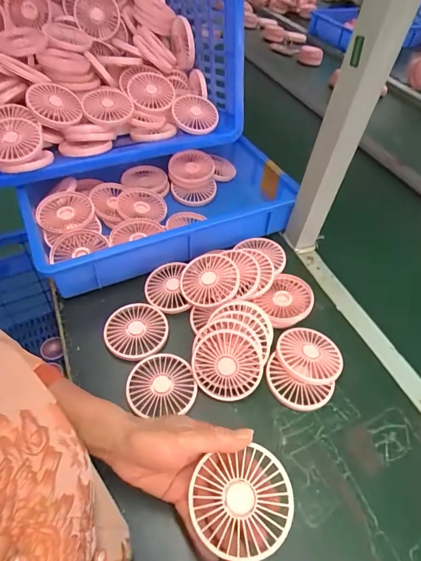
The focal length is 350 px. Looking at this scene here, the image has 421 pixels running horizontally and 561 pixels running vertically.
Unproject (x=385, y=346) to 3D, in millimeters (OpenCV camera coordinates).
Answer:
(258, 97, 519)

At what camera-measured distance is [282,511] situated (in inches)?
11.45

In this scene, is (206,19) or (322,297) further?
(206,19)

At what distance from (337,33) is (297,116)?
47.4cm

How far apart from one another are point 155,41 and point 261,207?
0.420 m

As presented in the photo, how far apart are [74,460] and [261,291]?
33.6 cm

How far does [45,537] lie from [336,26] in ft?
5.488

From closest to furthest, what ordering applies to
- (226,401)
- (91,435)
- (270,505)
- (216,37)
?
(270,505) → (91,435) → (226,401) → (216,37)

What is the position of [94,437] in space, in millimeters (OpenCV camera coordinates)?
(-107, 146, 327)

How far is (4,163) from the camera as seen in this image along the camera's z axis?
0.534 meters

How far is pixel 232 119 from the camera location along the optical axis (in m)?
0.640

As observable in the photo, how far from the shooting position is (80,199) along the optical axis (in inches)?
23.13

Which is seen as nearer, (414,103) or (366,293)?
(366,293)

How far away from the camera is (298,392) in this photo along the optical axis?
444 mm

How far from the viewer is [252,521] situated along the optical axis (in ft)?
0.957

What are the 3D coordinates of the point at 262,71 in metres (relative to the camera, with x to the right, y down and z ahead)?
(0.180, -0.718, 1.212)

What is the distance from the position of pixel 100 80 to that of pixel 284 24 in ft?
3.997

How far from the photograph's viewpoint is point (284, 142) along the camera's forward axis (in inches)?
51.23

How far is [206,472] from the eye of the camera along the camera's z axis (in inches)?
12.32

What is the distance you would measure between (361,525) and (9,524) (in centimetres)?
34.1

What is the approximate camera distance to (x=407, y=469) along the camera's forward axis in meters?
0.403

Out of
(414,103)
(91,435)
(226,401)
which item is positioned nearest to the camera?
(91,435)

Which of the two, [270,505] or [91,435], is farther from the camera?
[91,435]
